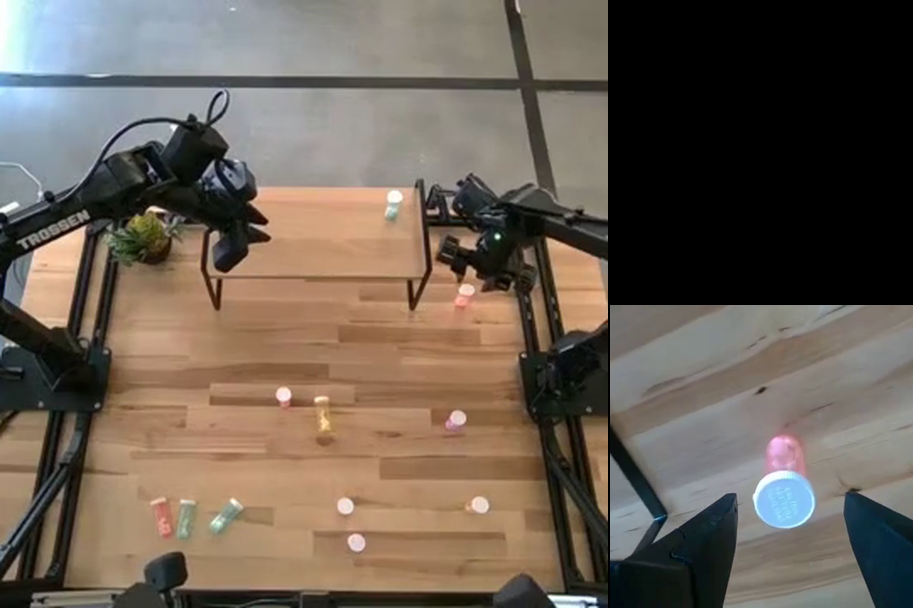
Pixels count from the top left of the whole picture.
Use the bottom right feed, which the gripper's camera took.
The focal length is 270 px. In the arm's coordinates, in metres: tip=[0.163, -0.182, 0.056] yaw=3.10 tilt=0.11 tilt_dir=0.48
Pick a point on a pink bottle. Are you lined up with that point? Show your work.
Pink bottle: at (782, 490)
Going straight down, the gripper lands at: (796, 494)
Error right in the picture ≈ -0.005 m
Error up in the picture ≈ 0.001 m
Picture right, in the arm's axes = (cos(yaw), sin(yaw)) = (cos(3.10), sin(3.10)) = (-0.999, 0.042)
Picture up, in the arm's axes = (-sin(yaw), cos(yaw)) = (-0.042, -0.999)
Move = error right × picture right + error up × picture up = -0.005 × (-0.999, 0.042) + 0.001 × (-0.042, -0.999) = (0.005, -0.001) m
Target = tip + move = (0.163, -0.182) + (0.005, -0.001) = (0.168, -0.183) m
Length of the move = √(0.005² + (-0.001)²) = 0.005 m
Lined up (within 0.02 m)? 0.005 < 0.02, so yes
